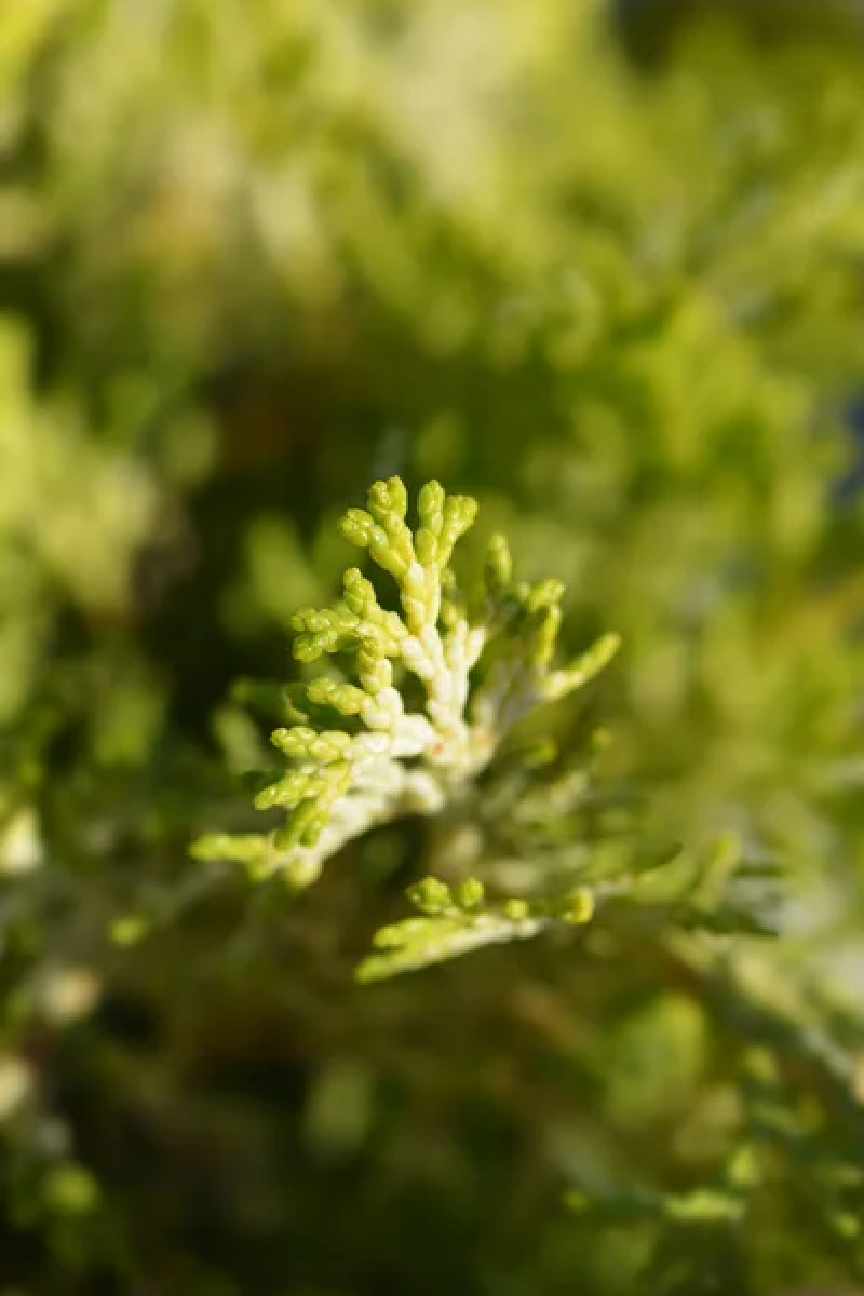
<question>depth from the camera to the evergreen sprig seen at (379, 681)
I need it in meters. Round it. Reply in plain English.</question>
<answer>The evergreen sprig seen at (379, 681) lies at roughly 0.13 metres from the camera.</answer>
